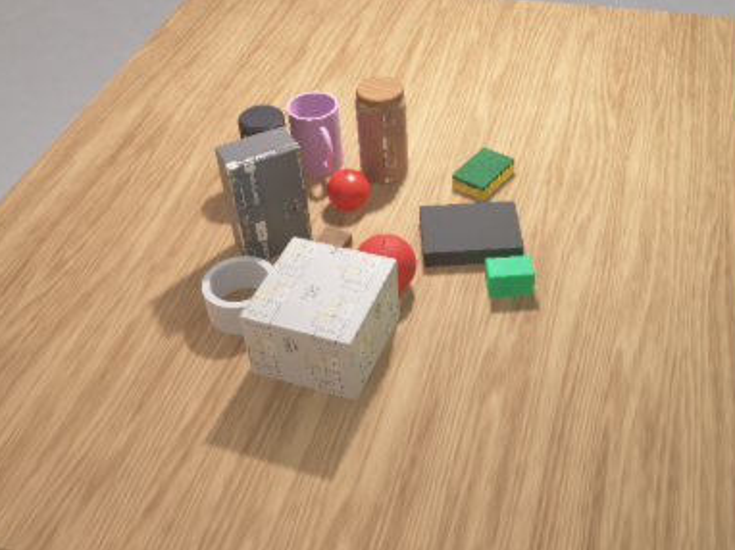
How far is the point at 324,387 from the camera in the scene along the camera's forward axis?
3.476ft

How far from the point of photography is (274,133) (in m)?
1.18

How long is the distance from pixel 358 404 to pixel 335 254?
0.18 metres

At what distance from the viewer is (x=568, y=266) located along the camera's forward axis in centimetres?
119.9

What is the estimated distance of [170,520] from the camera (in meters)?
0.95

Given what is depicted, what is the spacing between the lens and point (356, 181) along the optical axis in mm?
1277

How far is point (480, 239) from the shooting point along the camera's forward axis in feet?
3.97

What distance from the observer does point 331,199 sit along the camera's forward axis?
1288 mm

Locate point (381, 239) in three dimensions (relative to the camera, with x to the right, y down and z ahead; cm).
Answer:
(1.8, -4.5, 114.7)

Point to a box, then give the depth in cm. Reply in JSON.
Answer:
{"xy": [264, 193], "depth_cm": 117.5}

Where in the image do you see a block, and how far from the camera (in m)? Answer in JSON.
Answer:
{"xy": [508, 275], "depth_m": 1.140}

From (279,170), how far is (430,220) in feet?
0.73

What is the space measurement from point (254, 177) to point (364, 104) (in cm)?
21.3

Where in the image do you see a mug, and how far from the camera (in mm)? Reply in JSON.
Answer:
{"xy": [316, 133], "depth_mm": 1324}

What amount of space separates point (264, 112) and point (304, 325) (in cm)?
41.0

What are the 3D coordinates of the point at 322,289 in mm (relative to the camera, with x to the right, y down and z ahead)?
(-53, 17, 1054)

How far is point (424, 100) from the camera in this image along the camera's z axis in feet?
4.98
